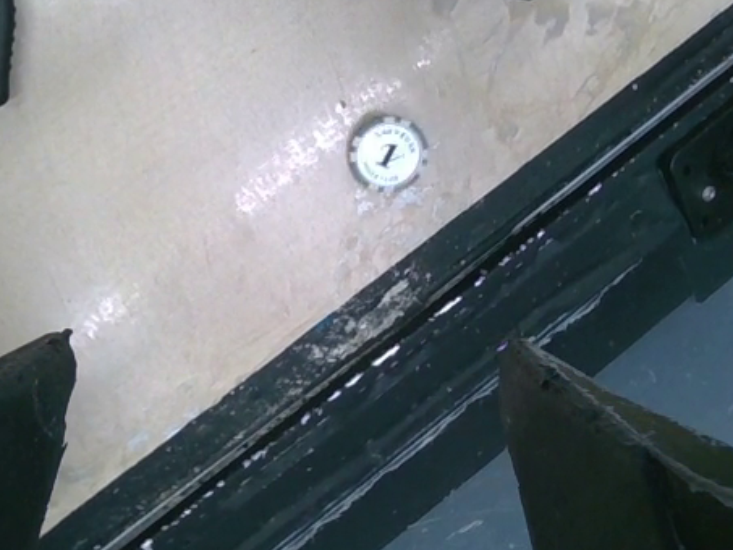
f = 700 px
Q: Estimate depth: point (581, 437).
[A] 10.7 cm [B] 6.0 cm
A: [A] 10.7 cm
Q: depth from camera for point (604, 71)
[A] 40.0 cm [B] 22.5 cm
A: [A] 40.0 cm
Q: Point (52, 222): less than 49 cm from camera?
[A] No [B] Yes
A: [B] Yes
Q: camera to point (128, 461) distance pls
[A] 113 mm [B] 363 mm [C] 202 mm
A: [B] 363 mm
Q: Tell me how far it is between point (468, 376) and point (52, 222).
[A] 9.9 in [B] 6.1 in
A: [A] 9.9 in
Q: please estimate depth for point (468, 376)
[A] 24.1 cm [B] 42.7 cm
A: [B] 42.7 cm
